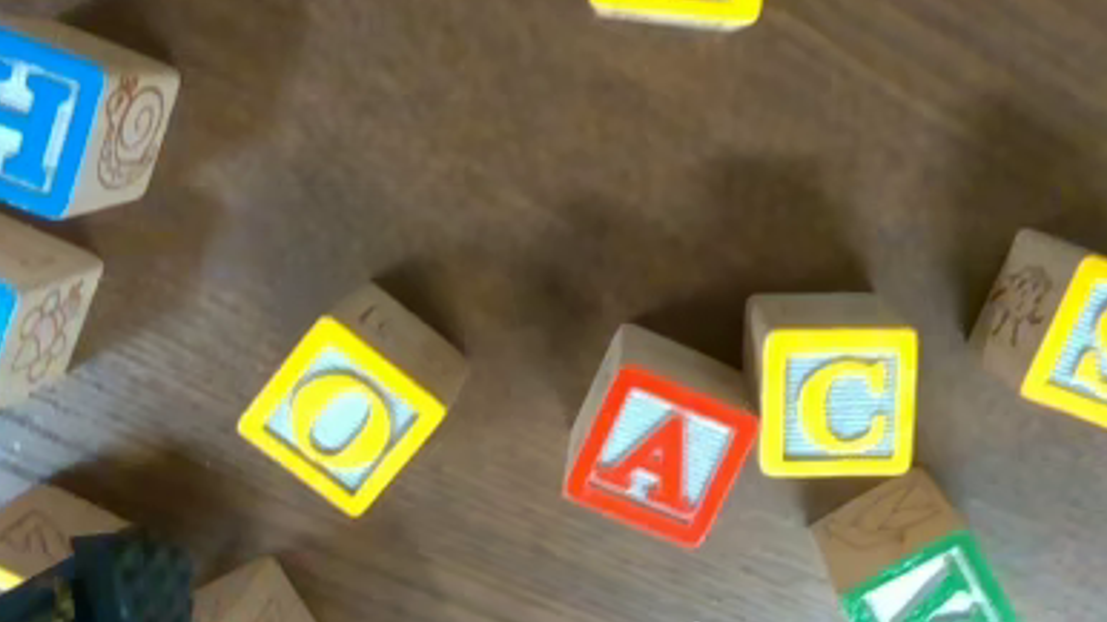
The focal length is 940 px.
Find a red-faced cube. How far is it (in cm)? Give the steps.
Position in the image: (663, 431)
Edges: (583, 404), (739, 471)
Apparent span = sqrt((739 - 583)^2 + (471 - 404)^2) = 170 px
Real span: about 3.3 cm
Depth = focal length * real span / apparent span = 940 * 3.3 / 170 = 18.2 cm
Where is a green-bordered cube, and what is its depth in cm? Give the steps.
Position in the image: (913, 577)
Edges: (851, 617), (978, 551)
Apparent span = sqrt((978 - 851)^2 + (617 - 551)^2) = 143 px
Real span: about 2.9 cm
Depth = focal length * real span / apparent span = 940 * 2.9 / 143 = 19.1 cm
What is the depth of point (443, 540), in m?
0.216
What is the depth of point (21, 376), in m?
0.187
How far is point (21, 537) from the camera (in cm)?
19.2
